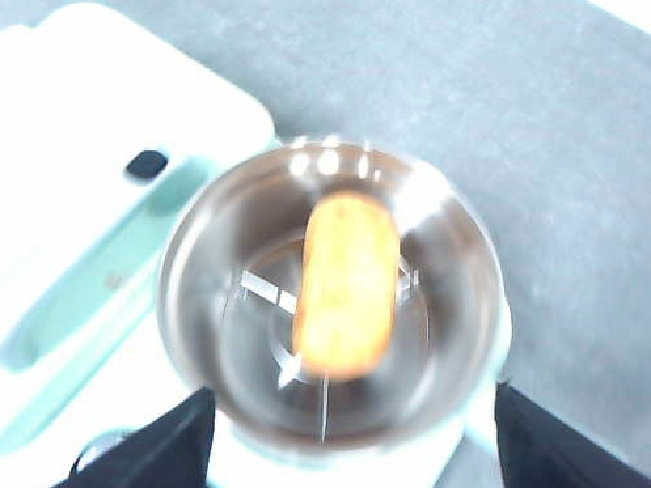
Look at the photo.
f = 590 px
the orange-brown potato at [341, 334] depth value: 26.2 centimeters.
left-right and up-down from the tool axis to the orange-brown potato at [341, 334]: Left: 0.6 centimeters, then down: 5.2 centimeters.
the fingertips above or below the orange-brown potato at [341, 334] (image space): Below.
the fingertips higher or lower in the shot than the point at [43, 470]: Higher.
